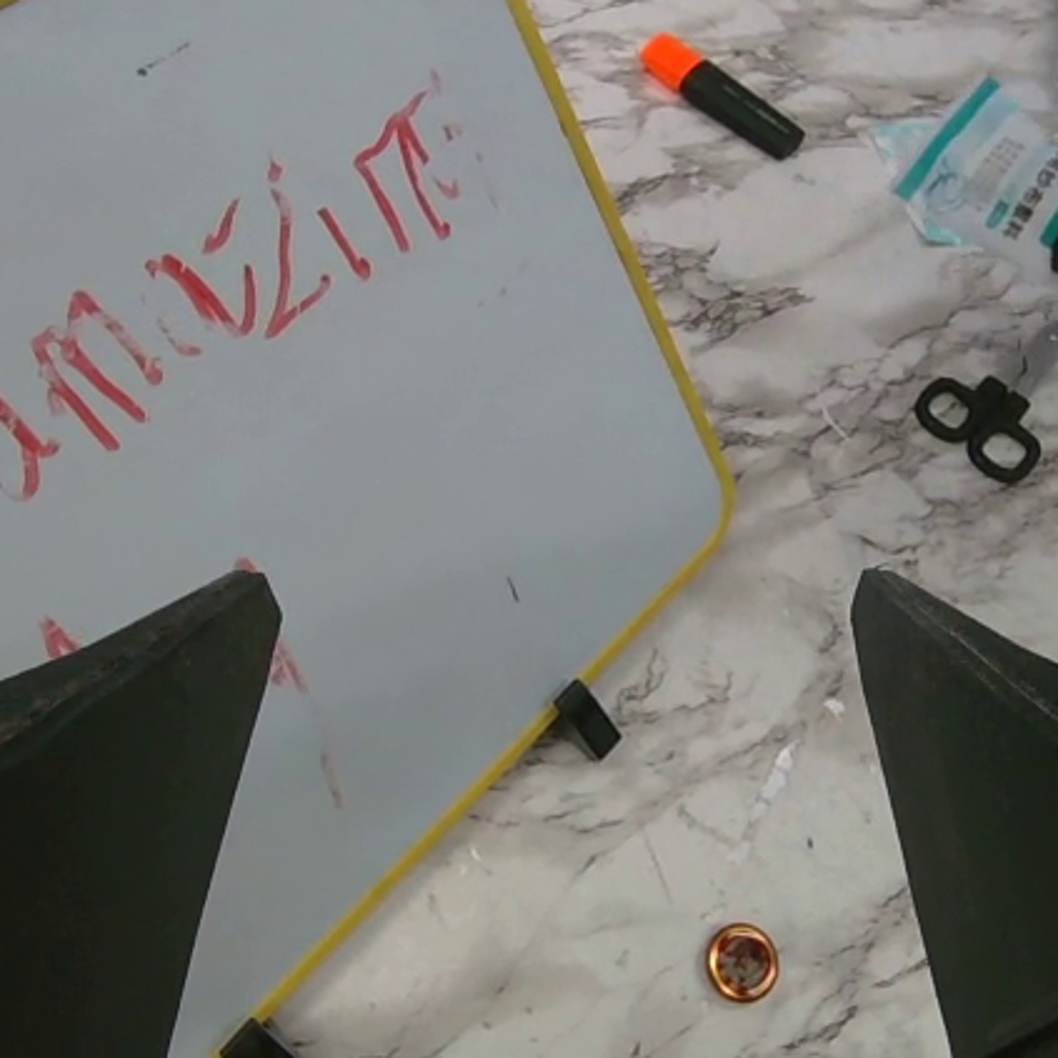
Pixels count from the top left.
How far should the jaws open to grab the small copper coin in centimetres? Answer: About 2.6 cm.
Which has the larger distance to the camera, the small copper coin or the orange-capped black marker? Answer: The orange-capped black marker.
